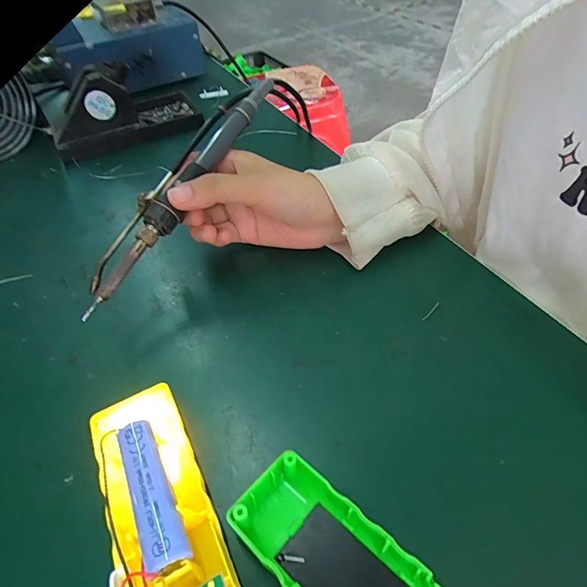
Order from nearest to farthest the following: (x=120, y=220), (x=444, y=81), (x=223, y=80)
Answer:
(x=444, y=81)
(x=120, y=220)
(x=223, y=80)

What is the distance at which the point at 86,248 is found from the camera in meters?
0.31

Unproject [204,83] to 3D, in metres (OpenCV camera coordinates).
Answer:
(-0.135, -0.318, 0.574)

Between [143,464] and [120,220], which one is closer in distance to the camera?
[143,464]

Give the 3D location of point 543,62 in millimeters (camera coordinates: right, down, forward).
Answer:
(131, -121, 199)

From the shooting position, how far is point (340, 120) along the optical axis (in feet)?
3.55

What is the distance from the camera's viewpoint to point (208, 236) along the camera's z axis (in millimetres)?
253

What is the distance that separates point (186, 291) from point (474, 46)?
0.765 ft

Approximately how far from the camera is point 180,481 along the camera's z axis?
18.0cm

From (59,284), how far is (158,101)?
29.9 centimetres

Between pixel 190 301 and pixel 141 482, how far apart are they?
13.2cm

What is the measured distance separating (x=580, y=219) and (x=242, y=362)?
21.0 cm

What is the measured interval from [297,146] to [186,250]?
0.648ft

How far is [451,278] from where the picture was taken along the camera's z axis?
27.2 centimetres

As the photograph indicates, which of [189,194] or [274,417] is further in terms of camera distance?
[189,194]

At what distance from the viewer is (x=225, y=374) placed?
0.761ft

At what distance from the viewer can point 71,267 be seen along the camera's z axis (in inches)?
11.59

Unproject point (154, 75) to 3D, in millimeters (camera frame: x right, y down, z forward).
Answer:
(-198, -312, 541)

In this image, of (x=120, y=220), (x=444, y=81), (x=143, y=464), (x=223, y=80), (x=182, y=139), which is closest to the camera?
(x=143, y=464)

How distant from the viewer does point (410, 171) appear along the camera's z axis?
0.28 meters

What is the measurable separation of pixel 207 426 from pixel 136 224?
5.39 inches

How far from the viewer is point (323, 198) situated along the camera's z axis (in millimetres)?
259
